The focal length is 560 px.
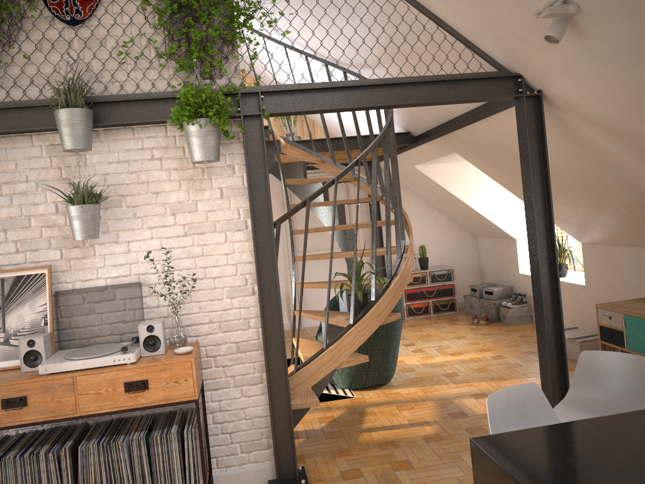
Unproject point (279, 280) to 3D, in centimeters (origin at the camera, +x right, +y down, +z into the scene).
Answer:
(-64, 93, 835)

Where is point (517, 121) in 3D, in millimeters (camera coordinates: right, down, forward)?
(1363, -673, 3902)

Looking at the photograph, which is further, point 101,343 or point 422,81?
point 422,81

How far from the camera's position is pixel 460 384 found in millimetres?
5124

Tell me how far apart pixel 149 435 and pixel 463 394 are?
9.13 ft

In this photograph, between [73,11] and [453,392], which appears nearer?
[73,11]

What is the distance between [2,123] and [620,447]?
3497mm

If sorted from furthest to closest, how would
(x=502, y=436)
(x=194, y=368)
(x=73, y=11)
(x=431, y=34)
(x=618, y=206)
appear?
(x=618, y=206), (x=431, y=34), (x=73, y=11), (x=194, y=368), (x=502, y=436)

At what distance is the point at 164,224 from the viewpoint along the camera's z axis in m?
3.52

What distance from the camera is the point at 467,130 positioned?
5.22 meters

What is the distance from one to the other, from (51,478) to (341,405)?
8.20 ft

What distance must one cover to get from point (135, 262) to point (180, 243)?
0.30 meters

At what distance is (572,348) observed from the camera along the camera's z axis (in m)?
5.54

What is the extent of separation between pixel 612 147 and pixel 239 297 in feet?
9.12

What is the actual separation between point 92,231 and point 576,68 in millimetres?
3024

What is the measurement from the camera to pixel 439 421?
170 inches

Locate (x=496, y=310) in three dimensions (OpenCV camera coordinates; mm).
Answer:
(2333, 1237, 7502)

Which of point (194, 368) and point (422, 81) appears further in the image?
point (422, 81)

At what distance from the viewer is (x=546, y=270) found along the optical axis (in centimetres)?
386

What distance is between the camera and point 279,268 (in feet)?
27.4

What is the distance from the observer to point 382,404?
190 inches

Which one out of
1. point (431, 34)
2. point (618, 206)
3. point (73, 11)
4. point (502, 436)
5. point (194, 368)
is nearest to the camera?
point (502, 436)

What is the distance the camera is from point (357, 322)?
156 inches
